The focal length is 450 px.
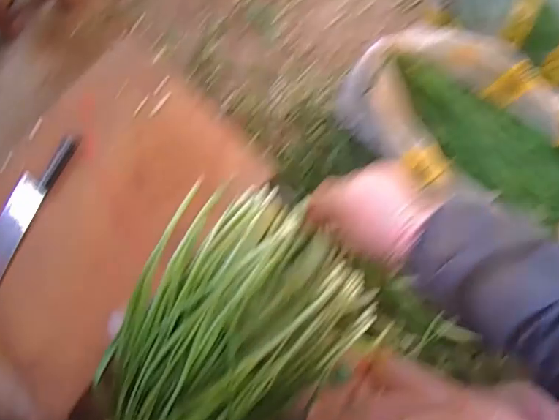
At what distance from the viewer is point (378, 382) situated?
0.52 metres

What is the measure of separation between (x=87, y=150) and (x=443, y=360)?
0.64 metres

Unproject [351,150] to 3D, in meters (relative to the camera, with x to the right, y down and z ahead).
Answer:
(0.131, -0.111, 0.820)

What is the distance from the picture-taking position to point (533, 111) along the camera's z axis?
0.67 metres

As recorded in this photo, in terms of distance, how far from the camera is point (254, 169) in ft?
1.95

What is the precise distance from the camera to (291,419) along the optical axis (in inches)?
16.35

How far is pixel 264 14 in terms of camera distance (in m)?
0.98

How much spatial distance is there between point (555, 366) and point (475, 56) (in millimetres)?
597

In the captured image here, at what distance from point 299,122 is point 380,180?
1.725ft

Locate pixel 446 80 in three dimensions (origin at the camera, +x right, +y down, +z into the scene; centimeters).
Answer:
(27.0, -22.2, 69.3)

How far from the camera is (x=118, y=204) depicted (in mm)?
577

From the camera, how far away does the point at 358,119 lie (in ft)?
2.42

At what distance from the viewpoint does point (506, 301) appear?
0.28 metres

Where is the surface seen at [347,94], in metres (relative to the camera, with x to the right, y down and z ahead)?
(0.110, -0.198, 0.749)

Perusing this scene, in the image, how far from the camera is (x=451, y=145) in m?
0.69
